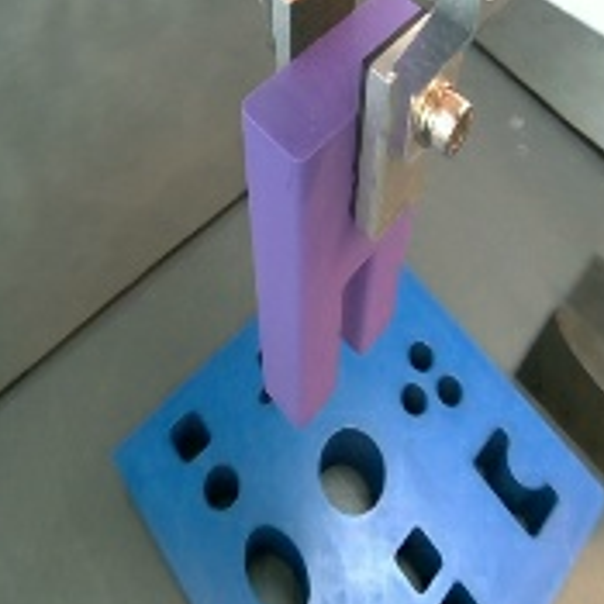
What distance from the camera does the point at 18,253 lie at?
39.7 centimetres

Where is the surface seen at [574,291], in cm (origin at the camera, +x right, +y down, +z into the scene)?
(23.5, -0.7, 45.9)

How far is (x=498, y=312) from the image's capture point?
46.0 cm

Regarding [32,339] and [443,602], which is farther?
[32,339]

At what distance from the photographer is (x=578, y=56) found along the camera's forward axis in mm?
545

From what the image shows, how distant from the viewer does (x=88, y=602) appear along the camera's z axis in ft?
1.149

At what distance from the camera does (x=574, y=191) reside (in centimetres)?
52.4

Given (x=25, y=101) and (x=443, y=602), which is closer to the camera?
(x=443, y=602)

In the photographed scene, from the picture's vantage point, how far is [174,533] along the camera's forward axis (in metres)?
0.322

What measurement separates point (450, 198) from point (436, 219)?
0.085 ft

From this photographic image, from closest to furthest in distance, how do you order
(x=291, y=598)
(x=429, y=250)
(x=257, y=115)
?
1. (x=257, y=115)
2. (x=291, y=598)
3. (x=429, y=250)

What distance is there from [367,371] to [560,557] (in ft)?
0.481

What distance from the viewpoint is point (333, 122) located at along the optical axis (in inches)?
4.95

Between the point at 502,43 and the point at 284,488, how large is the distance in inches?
18.05

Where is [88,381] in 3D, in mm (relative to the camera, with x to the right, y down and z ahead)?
(-162, 45, 412)

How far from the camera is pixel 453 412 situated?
36.6cm

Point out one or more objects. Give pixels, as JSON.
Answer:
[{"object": "blue block", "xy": [346, 509]}]

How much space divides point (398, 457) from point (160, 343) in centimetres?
19.8
